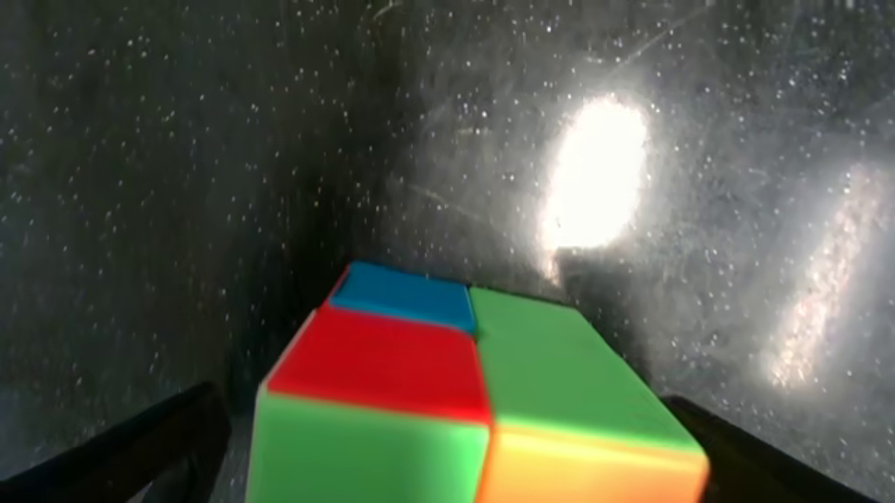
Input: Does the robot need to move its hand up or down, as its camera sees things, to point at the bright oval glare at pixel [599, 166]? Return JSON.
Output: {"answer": "up"}
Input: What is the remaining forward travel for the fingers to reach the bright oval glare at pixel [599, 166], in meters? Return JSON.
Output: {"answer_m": 0.019}
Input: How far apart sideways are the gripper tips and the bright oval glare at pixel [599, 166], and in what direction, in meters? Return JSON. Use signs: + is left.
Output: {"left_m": -0.031}
